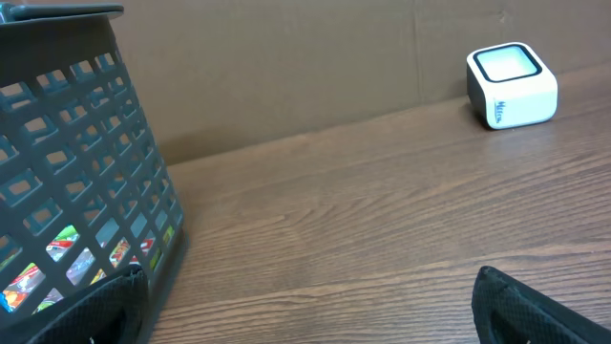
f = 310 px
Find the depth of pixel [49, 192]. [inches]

8.0 inches

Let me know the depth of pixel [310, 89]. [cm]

60.0 centimeters

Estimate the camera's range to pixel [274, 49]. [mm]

567 millimeters

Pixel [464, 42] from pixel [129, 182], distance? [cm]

56.8 centimeters

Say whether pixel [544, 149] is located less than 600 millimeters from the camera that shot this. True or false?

true

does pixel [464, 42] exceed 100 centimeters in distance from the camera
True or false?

false

